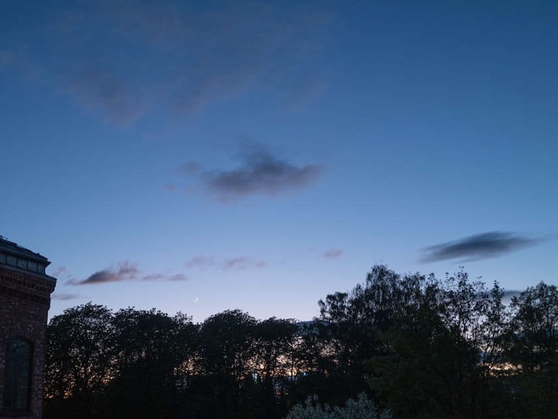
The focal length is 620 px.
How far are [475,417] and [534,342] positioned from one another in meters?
16.1

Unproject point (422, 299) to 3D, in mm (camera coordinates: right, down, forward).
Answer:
(7136, 4465, 30653)

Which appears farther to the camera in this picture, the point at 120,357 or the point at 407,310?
the point at 120,357

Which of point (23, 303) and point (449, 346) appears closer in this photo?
point (23, 303)

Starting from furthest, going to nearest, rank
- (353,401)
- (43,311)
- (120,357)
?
(120,357) → (43,311) → (353,401)

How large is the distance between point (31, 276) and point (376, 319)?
38.0 m

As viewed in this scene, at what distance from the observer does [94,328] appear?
5832cm

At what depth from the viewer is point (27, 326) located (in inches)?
934

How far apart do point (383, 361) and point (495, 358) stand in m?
11.6

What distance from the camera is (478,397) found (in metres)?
28.9

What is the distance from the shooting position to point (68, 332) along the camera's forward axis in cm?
5700

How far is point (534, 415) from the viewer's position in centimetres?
2485

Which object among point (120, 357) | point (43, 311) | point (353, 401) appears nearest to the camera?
point (353, 401)

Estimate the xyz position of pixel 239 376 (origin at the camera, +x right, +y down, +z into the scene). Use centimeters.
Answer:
(-395, 1649, 6077)

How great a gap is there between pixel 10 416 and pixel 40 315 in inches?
160

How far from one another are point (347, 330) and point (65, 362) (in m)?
26.1

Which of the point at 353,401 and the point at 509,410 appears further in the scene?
the point at 509,410

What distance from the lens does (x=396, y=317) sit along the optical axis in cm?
3263

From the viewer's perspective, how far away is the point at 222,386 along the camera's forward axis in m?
59.6

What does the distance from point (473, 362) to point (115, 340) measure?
39.0 metres

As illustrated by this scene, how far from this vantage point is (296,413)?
19774 millimetres

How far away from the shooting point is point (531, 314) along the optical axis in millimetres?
35261

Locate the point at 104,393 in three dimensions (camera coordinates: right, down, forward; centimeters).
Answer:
(-1624, 1712, 5710)
